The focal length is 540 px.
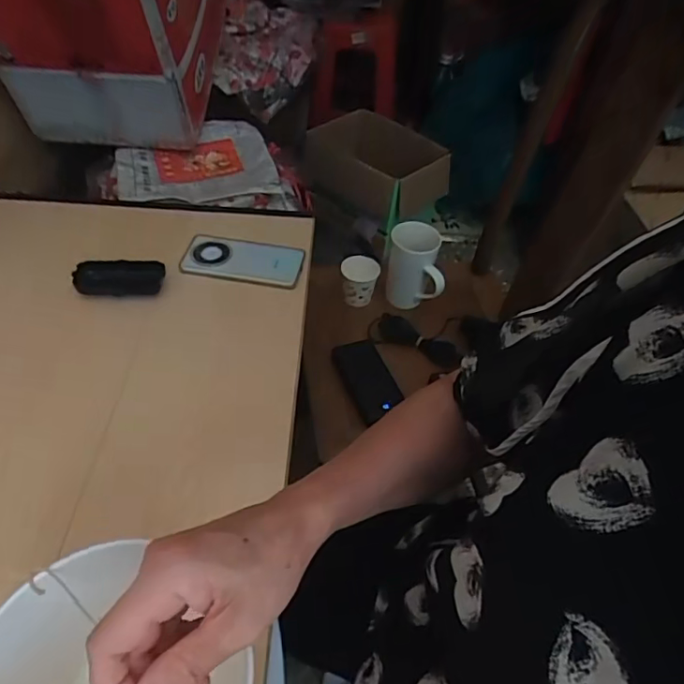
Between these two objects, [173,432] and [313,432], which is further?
[313,432]

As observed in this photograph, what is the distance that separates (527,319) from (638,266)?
124 mm

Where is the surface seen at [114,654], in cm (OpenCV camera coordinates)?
(-10.9, 14.9, 25.6)

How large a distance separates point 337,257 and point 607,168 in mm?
1155

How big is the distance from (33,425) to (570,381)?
510 millimetres

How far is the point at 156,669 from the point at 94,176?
1260mm

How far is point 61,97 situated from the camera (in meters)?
1.108

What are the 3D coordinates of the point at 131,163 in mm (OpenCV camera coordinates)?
(-478, -406, 1218)

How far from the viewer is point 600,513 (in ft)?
0.852

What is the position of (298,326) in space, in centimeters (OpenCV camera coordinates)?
(-5.7, -2.0, 70.6)

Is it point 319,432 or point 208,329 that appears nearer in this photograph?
point 208,329

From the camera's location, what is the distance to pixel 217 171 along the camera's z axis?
4.149ft

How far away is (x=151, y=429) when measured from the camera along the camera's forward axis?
0.591m

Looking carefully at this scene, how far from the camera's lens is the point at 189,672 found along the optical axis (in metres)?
0.264

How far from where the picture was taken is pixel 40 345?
622mm

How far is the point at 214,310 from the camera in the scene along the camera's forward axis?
0.709 meters

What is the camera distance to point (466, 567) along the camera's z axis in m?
0.322

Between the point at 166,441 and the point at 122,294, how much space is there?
233 mm

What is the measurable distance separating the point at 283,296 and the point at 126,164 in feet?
2.331

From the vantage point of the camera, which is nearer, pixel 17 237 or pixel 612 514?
pixel 612 514

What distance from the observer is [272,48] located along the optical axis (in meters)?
1.551

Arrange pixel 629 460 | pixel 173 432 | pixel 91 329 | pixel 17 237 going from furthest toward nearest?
1. pixel 17 237
2. pixel 91 329
3. pixel 173 432
4. pixel 629 460

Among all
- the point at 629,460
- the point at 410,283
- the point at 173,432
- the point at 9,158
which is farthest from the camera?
the point at 9,158
